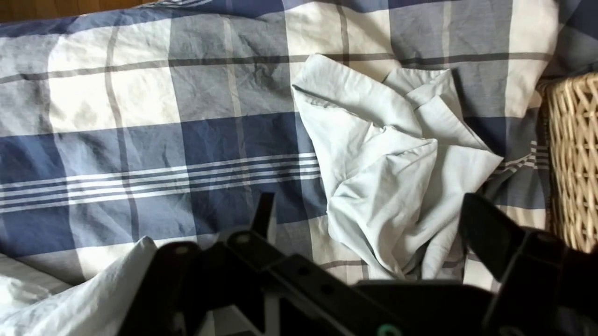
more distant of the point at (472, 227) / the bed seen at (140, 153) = the bed seen at (140, 153)
